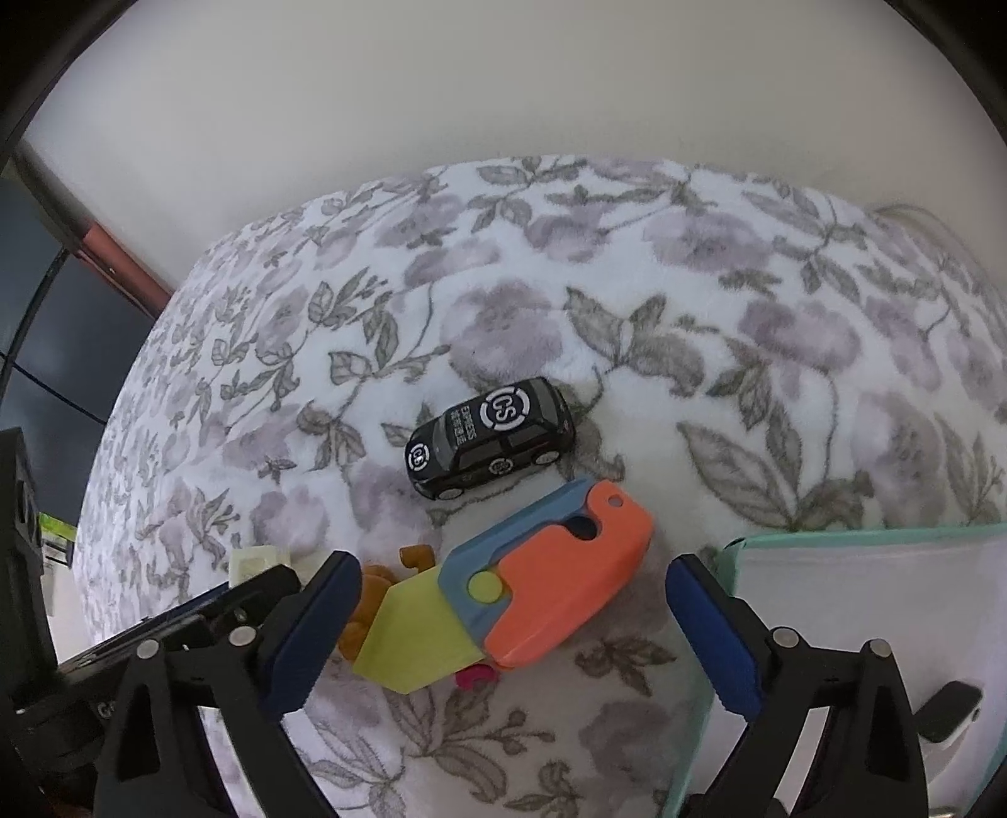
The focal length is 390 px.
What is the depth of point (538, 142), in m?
0.262
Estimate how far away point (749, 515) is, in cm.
12.8
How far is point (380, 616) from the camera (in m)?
0.109
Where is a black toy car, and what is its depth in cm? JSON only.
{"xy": [511, 427], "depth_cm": 14.2}
